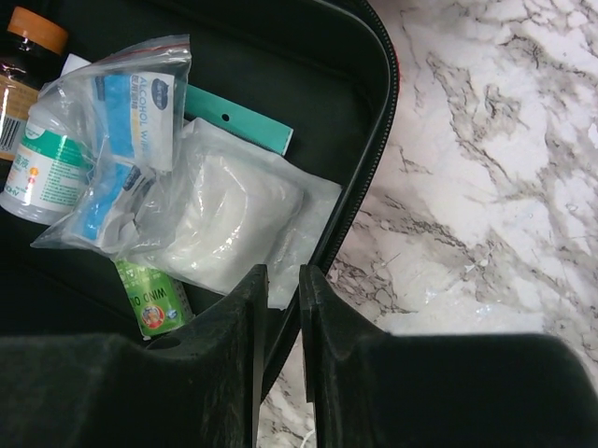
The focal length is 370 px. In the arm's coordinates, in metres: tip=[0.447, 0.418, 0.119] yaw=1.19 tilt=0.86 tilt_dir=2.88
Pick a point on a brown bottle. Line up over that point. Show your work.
Brown bottle: pixel (32, 44)
Going straight down, the gripper lands at: (306, 251)
Gap right in the picture ≈ -0.161 m
Gap up in the picture ≈ 0.126 m
Picture right, in the arm's axes = (cos(yaw), sin(yaw)) = (cos(1.19), sin(1.19)) = (0.372, 0.928)
Picture up, in the arm's axes = (-sin(yaw), cos(yaw)) = (-0.928, 0.372)
Move = gap right × picture right + gap up × picture up = -0.161 × (0.372, 0.928) + 0.126 × (-0.928, 0.372) = (-0.177, -0.103) m
Goal = tip + move = (0.447, 0.418) + (-0.177, -0.103) = (0.270, 0.315) m
Distance to move = √((-0.177)² + (-0.103)²) = 0.205 m
Lined up before moving (within 0.02 m)? 0.205 ≥ 0.02, so no
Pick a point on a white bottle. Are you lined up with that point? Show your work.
White bottle: pixel (44, 186)
Going straight down, the gripper lands at: (306, 251)
Gap right in the picture ≈ -0.150 m
Gap up in the picture ≈ 0.041 m
Picture right, in the arm's axes = (cos(yaw), sin(yaw)) = (cos(1.19), sin(1.19)) = (0.372, 0.928)
Picture up, in the arm's axes = (-sin(yaw), cos(yaw)) = (-0.928, 0.372)
Move = gap right × picture right + gap up × picture up = -0.150 × (0.372, 0.928) + 0.041 × (-0.928, 0.372) = (-0.094, -0.124) m
Goal = tip + move = (0.447, 0.418) + (-0.094, -0.124) = (0.353, 0.294) m
Distance to move = √((-0.094)² + (-0.124)²) = 0.156 m
Lined up (within 0.02 m)? 0.156 ≥ 0.02, so no
